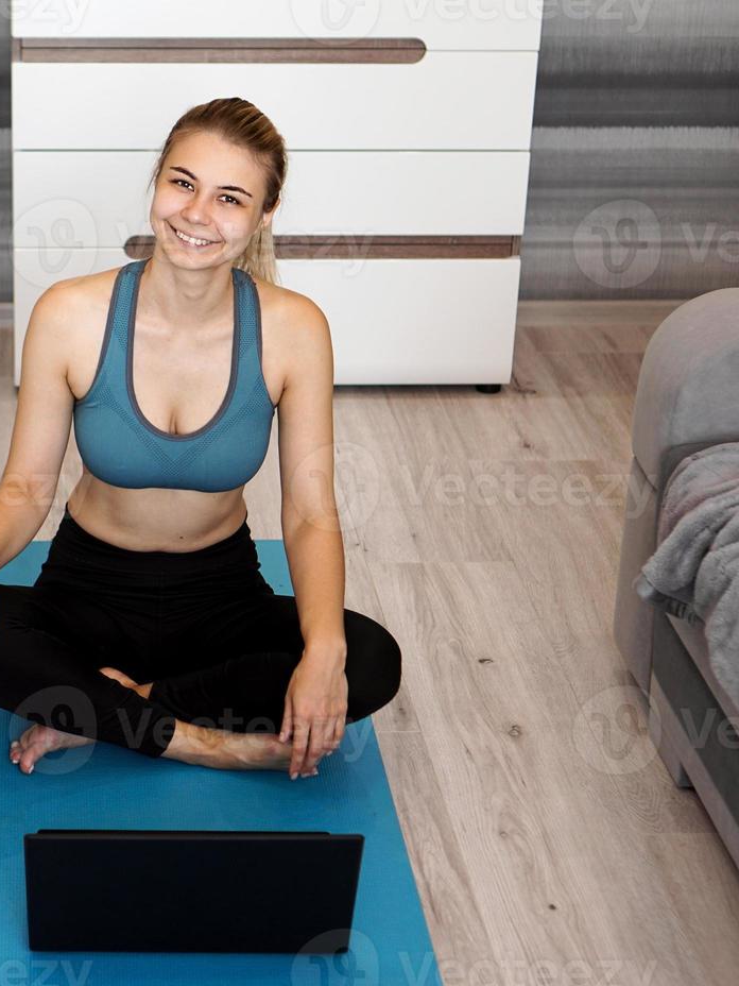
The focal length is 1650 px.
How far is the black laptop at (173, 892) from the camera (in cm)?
184.7
